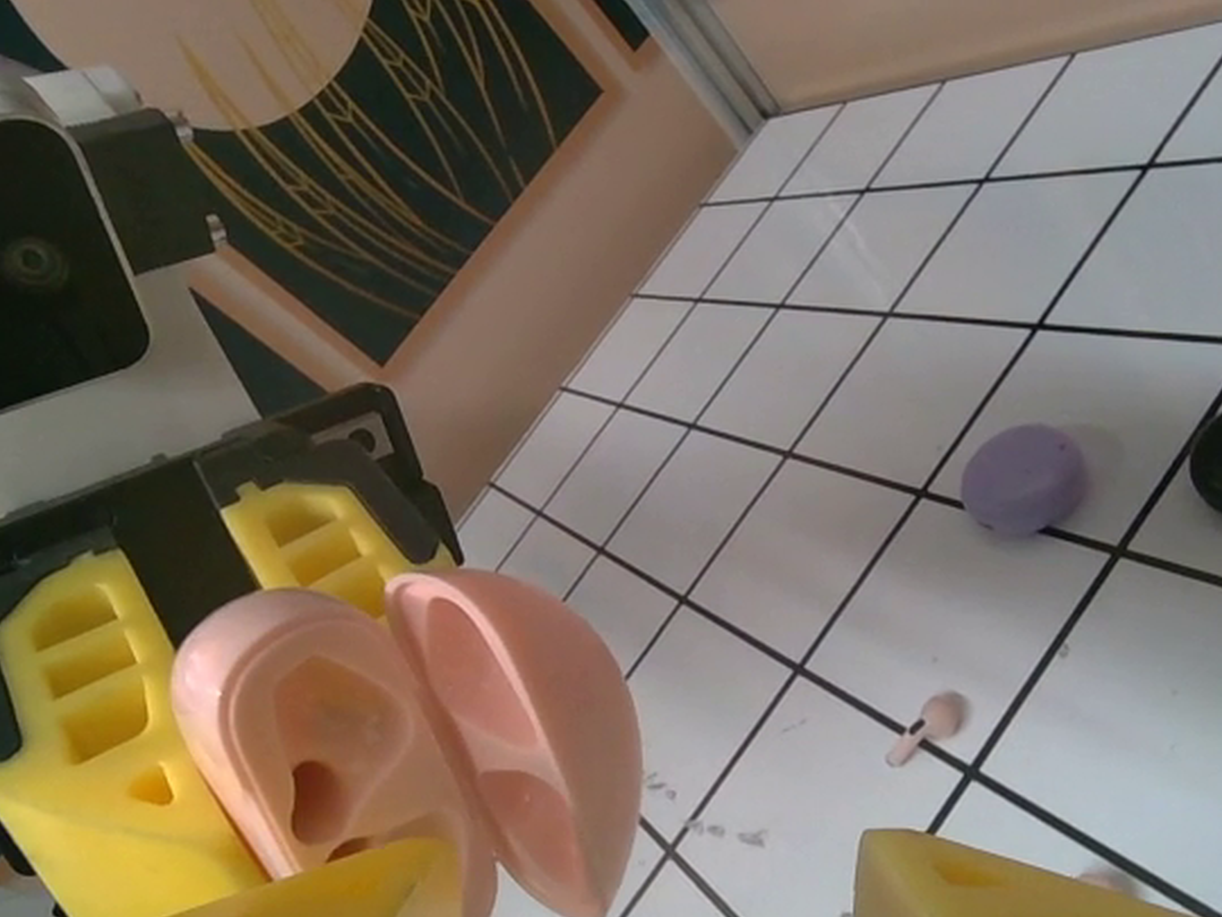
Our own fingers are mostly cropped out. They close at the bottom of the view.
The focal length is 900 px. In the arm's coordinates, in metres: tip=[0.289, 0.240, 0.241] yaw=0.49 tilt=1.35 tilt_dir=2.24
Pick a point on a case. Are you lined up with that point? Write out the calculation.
Case: at (401, 723)
Where the gripper would land if lowered straight down: below the picture
Gap right in the picture ≈ -0.016 m
Gap up in the picture ≈ 0.014 m
Picture right, in the arm's axes = (cos(yaw), sin(yaw)) = (cos(0.49), sin(0.49)) = (0.882, 0.471)
Picture up, in the arm's axes = (-sin(yaw), cos(yaw)) = (-0.471, 0.882)
Move = gap right × picture right + gap up × picture up = -0.016 × (0.882, 0.471) + 0.014 × (-0.471, 0.882) = (-0.021, 0.005) m
Goal = tip + move = (0.289, 0.240) + (-0.021, 0.005) = (0.268, 0.245) m
Distance to move = √((-0.021)² + 0.005²) = 0.022 m
Lined up (within 0.02 m)? 0.022 ≥ 0.02, so no
